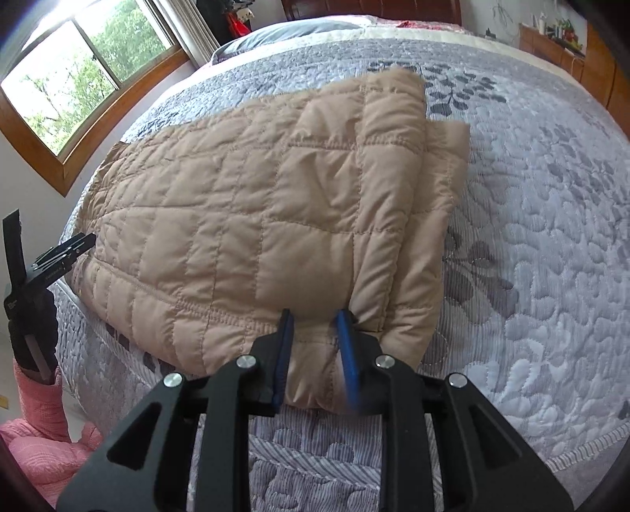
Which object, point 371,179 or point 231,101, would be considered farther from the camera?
point 231,101

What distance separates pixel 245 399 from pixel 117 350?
222 mm

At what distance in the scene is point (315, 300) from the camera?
11.6 cm

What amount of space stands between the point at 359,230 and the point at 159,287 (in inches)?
5.38

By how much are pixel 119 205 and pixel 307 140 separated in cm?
21.0

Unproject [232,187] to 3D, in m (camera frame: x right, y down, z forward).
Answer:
(-0.054, -0.046, 0.146)

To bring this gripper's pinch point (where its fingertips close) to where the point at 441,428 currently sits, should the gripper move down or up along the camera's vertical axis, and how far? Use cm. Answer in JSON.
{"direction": "down", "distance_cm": 1.8}

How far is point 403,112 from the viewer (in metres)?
0.121

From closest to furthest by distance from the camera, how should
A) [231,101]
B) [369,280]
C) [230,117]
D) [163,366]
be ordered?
1. [369,280]
2. [163,366]
3. [230,117]
4. [231,101]

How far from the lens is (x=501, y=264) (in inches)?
4.75

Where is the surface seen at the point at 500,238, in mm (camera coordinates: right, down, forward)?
(125, -13, 127)

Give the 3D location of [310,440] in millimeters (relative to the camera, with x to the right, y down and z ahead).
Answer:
(-3, 108, 113)

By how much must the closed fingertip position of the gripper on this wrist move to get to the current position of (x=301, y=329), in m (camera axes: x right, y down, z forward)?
(-0.008, -0.001, -0.012)

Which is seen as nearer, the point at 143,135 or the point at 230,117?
the point at 230,117

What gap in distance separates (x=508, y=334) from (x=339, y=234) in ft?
0.391

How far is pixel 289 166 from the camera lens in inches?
5.42

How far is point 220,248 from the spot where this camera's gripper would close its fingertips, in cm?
7.0

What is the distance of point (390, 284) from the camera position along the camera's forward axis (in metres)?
0.107

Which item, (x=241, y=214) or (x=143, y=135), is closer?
(x=241, y=214)

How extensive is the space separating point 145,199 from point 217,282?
0.130 metres

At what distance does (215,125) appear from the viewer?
0.624ft

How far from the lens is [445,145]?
0.394 feet

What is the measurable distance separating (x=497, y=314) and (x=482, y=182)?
4.01 inches

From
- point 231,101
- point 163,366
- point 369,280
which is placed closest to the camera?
point 369,280

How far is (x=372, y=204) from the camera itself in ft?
0.379

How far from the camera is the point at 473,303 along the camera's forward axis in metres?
0.118

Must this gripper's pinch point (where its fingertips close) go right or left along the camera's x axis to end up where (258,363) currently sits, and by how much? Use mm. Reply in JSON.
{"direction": "left", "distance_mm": 21}
